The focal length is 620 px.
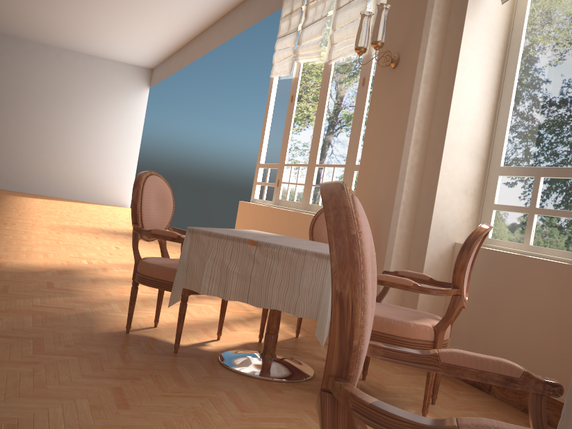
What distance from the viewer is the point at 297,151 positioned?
6.85 m

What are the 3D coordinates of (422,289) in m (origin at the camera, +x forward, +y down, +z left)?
(2.77, 0.33, -0.61)

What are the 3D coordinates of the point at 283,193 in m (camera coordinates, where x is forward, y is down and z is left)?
(7.03, -0.24, 0.02)

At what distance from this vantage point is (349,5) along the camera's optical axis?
6035 millimetres

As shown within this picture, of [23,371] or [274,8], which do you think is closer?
[23,371]

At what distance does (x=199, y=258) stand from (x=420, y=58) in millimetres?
2012

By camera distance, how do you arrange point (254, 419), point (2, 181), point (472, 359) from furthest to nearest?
point (2, 181)
point (254, 419)
point (472, 359)

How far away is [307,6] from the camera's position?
278 inches

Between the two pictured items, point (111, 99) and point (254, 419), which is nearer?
point (254, 419)

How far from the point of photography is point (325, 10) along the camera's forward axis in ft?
21.5

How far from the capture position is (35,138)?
16358 millimetres

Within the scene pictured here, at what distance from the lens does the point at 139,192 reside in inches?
136

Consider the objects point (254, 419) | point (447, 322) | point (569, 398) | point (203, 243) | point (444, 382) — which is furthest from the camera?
point (444, 382)

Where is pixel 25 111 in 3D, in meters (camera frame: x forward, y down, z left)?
(16.20, -2.73, 6.92)

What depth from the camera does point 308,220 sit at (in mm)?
5957

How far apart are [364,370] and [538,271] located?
1058mm

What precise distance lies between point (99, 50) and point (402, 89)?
44.4 feet

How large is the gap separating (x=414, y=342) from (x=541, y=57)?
2.00m

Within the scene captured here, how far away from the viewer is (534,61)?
374 centimetres

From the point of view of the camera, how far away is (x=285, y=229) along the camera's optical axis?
6436 millimetres

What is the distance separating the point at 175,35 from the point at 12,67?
18.7 ft

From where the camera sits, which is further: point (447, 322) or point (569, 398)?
point (447, 322)

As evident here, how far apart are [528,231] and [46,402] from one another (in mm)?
2701
